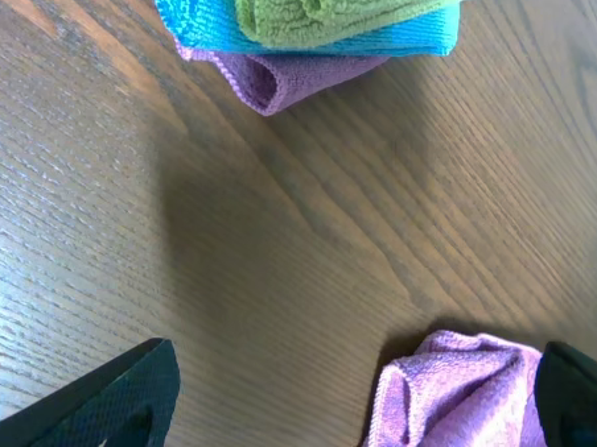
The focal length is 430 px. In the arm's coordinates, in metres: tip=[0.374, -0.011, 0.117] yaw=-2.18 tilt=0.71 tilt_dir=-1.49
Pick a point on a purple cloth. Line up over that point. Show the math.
Purple cloth: at (453, 400)
Spot straight below the gripper: (199, 274)
Gap right in the image ≈ 0.157 m
Gap up in the image ≈ -0.095 m
Image right, in the arm's axes = (cos(yaw), sin(yaw)) = (cos(-2.18), sin(-2.18)) = (-0.572, -0.820)
Image up, in the arm's axes = (-sin(yaw), cos(yaw)) = (0.820, -0.572)
Move = gap right × image right + gap up × image up = 0.157 × (-0.572, -0.820) + (-0.095) × (0.820, -0.572) = (-0.168, -0.074) m
Goal = tip + move = (0.374, -0.011) + (-0.168, -0.074) = (0.206, -0.085) m
Length of the move = √((-0.168)² + (-0.074)²) = 0.184 m
Lined up to begin with (within 0.02 m)? 0.184 ≥ 0.02, so no
